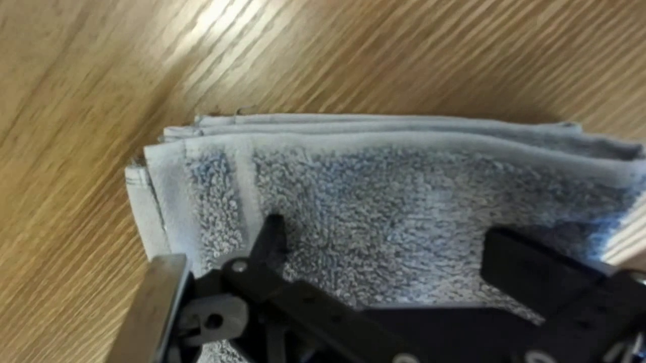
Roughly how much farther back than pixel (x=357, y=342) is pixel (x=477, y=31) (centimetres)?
4.2 cm
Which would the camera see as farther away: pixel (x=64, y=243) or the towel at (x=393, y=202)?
Pixel (x=64, y=243)
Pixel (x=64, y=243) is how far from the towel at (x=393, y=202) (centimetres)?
15.2 cm
